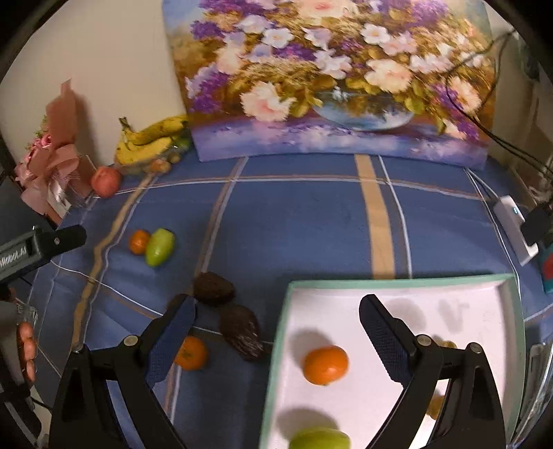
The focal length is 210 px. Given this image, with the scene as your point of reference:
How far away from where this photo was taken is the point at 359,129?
29.0 cm

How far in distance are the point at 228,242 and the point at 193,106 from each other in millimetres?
259

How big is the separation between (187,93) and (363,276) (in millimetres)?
389

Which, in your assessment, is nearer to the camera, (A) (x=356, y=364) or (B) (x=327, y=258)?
(A) (x=356, y=364)

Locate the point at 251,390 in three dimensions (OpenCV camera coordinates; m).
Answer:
(-0.022, 0.142, 0.158)

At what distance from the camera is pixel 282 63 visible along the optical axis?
0.779 ft

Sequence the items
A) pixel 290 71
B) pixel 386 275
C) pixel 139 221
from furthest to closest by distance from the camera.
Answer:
pixel 139 221 → pixel 290 71 → pixel 386 275

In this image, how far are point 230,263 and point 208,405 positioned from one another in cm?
16.1

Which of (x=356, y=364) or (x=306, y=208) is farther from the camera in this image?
(x=306, y=208)

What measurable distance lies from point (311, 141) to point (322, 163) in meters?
0.04

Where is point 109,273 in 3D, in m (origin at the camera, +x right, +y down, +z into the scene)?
(-0.267, 0.059, 0.260)

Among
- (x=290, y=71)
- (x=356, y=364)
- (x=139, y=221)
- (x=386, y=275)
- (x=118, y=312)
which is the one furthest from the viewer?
(x=139, y=221)

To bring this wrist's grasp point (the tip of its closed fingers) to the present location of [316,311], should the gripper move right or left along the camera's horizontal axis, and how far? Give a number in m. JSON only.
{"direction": "right", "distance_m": 0.038}

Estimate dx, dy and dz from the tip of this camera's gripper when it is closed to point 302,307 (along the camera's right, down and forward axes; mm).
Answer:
(25, 32, 67)

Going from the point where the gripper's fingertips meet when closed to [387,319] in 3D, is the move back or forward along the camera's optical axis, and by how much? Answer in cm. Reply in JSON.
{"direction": "back", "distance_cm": 4.9}

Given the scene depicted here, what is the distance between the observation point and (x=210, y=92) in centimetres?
28.3

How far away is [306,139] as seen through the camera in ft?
1.05

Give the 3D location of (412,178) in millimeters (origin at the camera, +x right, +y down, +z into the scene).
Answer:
(212, -91, 270)

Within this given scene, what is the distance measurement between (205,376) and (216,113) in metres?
0.38

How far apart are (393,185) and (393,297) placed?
16.3cm

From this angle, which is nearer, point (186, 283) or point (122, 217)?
point (186, 283)

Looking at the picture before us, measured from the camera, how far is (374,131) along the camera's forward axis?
0.28 metres

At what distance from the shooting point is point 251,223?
26.6 cm

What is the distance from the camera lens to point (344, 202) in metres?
0.26

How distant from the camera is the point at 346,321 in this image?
0.596 feet

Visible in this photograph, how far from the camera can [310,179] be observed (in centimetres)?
29.5

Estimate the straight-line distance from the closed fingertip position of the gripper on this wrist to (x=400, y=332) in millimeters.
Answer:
78
